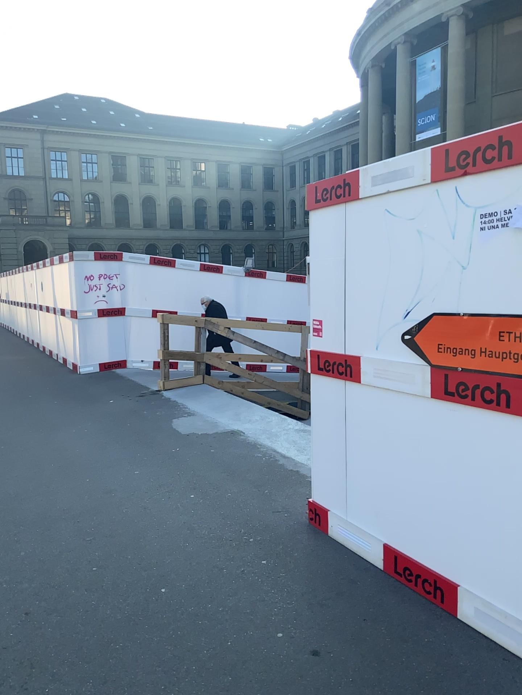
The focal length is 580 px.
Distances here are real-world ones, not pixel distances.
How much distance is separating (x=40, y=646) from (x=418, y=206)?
2580 mm

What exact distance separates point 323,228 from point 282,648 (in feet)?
7.02

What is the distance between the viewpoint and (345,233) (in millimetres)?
3131

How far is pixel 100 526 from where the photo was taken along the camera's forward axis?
3.64 m

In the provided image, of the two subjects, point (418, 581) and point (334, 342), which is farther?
point (334, 342)

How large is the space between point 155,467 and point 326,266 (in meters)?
2.40

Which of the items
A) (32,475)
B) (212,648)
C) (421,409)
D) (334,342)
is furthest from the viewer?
(32,475)

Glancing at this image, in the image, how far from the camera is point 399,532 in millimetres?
2912

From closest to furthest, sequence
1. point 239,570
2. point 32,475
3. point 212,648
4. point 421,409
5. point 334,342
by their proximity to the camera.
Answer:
point 212,648 → point 421,409 → point 239,570 → point 334,342 → point 32,475

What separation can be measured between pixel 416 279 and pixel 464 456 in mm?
825

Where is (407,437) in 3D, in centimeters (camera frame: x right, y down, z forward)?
(72, 48, 282)

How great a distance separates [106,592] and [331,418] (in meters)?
1.50

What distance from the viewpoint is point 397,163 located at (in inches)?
108

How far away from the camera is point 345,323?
3.21m

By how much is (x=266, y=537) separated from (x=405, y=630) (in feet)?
3.65

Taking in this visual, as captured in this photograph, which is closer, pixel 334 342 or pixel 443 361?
pixel 443 361

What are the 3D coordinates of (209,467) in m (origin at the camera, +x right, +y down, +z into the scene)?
(-0.41, 1.04, 4.72)

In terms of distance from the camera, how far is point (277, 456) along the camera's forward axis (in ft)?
16.3

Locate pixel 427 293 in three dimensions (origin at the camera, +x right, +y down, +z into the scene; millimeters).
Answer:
(758, -212, 2617)

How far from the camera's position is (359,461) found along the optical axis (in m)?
3.18

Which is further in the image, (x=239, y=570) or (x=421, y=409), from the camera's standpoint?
(x=239, y=570)

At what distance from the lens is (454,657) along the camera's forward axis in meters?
2.28

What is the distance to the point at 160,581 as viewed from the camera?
2.98m
